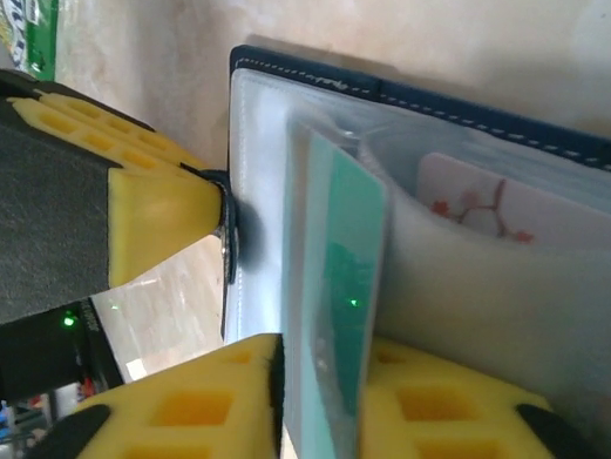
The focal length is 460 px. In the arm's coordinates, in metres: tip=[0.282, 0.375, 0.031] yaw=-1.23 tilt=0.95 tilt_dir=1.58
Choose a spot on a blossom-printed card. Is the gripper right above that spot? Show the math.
Blossom-printed card: at (488, 213)
Spot straight below the gripper: (315, 356)
Offset right in the image ≈ 0.028 m
Offset up in the image ≈ 0.034 m
Image right, in the arm's axes = (cos(yaw), sin(yaw)) = (cos(-1.23), sin(-1.23)) = (0.334, -0.942)
Image up, in the arm's axes = (-sin(yaw), cos(yaw)) = (0.942, 0.334)
Move = offset right * image right + offset up * image up = 0.028 * (0.334, -0.942) + 0.034 * (0.942, 0.334) = (0.041, -0.015) m
New position = tip + move = (0.282, 0.375) + (0.041, -0.015) = (0.323, 0.360) m
Distance to move = sqrt(0.041^2 + (-0.015)^2) = 0.044 m
Lined up (within 0.02 m)? 0.044 >= 0.02, so no
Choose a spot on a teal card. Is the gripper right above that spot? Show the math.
Teal card: at (350, 260)
Spot straight below the gripper: (315, 356)
Offset right in the image ≈ 0.011 m
Offset up in the image ≈ 0.024 m
Image right, in the arm's axes = (cos(yaw), sin(yaw)) = (cos(-1.23), sin(-1.23)) = (0.334, -0.942)
Image up, in the arm's axes = (-sin(yaw), cos(yaw)) = (0.942, 0.334)
Move = offset right * image right + offset up * image up = 0.011 * (0.334, -0.942) + 0.024 * (0.942, 0.334) = (0.026, -0.002) m
New position = tip + move = (0.282, 0.375) + (0.026, -0.002) = (0.308, 0.373) m
Distance to move = sqrt(0.026^2 + (-0.002)^2) = 0.026 m
Lined up (within 0.02 m)? 0.026 >= 0.02, so no
